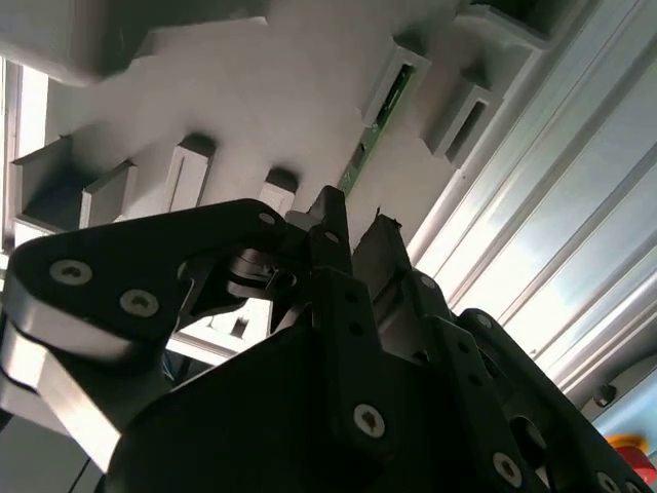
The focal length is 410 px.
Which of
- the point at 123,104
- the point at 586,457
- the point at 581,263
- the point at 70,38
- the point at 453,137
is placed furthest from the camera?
the point at 581,263

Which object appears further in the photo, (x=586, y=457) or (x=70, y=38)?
(x=586, y=457)

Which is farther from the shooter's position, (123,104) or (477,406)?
(123,104)

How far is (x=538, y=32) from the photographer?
148mm

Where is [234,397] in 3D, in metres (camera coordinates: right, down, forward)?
(-0.015, 0.026, 0.067)

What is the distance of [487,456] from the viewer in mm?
67

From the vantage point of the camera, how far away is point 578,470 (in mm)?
82

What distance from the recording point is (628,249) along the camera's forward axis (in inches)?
9.42

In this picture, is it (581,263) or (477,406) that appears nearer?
(477,406)

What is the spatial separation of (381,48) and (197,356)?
24.2 cm

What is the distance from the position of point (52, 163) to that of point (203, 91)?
0.287 ft

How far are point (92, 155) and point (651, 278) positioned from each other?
1.106ft

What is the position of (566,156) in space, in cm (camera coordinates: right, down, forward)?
(12.6, -4.6, 21.3)

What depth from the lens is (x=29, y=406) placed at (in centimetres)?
7.8

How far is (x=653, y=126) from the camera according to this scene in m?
0.202

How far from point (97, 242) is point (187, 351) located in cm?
24.3

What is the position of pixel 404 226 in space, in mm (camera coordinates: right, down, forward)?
(44, -10, 232)

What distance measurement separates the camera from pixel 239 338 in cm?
29.4

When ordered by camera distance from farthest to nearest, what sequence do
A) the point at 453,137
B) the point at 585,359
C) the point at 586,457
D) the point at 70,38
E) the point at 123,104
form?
the point at 585,359
the point at 123,104
the point at 453,137
the point at 586,457
the point at 70,38

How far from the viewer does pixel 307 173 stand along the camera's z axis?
21.7 cm

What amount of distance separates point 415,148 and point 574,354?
7.85 inches

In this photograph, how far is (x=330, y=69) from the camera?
190 millimetres

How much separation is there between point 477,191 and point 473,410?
0.171 m
